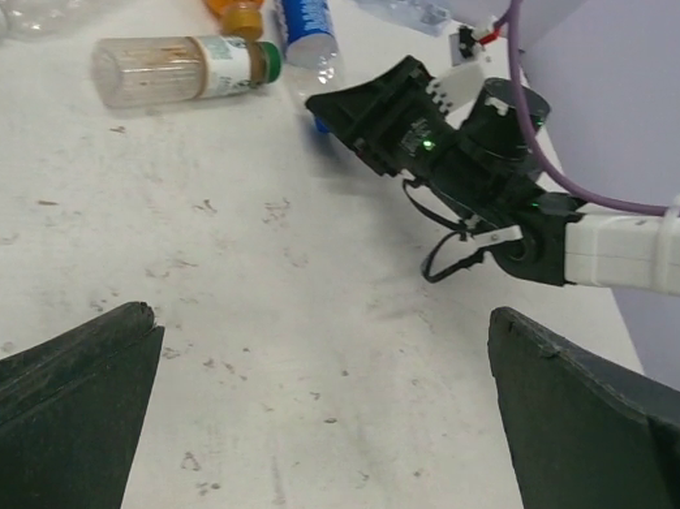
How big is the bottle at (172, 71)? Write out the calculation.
Actual size ≈ 16.8 cm
Endpoints: (93, 73), (280, 69)
Size in pixels = √((280 − 93)² + (73 − 69)²) = 187 px
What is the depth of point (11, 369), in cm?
9.6
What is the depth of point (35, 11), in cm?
45.0
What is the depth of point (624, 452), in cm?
7.7
